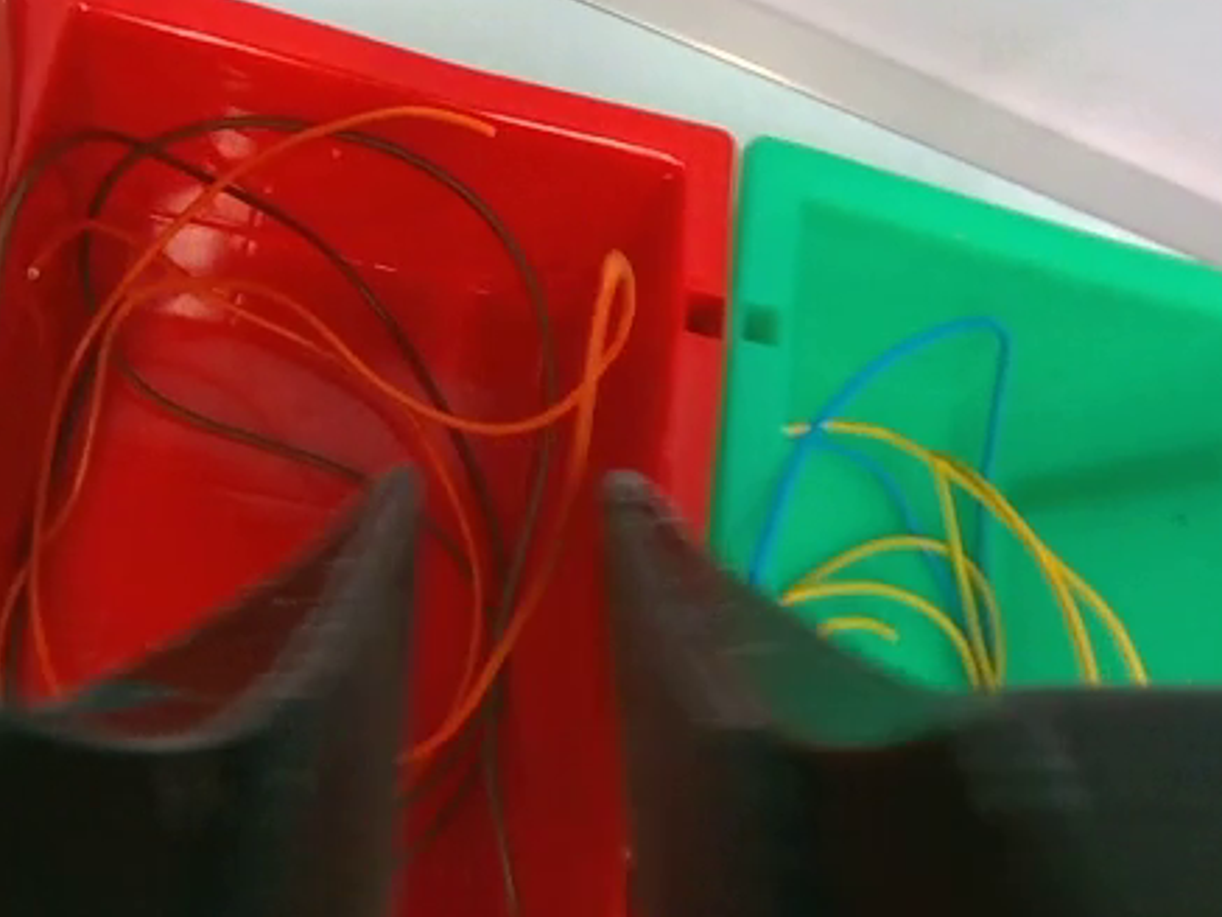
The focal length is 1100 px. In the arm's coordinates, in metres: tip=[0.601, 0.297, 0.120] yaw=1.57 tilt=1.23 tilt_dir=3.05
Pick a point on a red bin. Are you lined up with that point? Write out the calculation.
Red bin: at (336, 54)
Spot straight below the gripper: (416, 576)
Offset right in the picture: about -0.026 m
Offset up in the picture: about 0.071 m
Picture right, in the arm's axes = (cos(yaw), sin(yaw)) = (cos(1.57), sin(1.57)) = (0.001, 1.000)
Picture up, in the arm's axes = (-sin(yaw), cos(yaw)) = (-1.000, 0.001)
Move = offset right * picture right + offset up * picture up = -0.026 * (0.001, 1.000) + 0.071 * (-1.000, 0.001) = (-0.071, -0.026) m
Goal = tip + move = (0.601, 0.297) + (-0.071, -0.026) = (0.530, 0.271) m
Distance to move = sqrt((-0.071)^2 + (-0.026)^2) = 0.076 m
Lined up (within 0.02 m)? 0.076 >= 0.02, so no
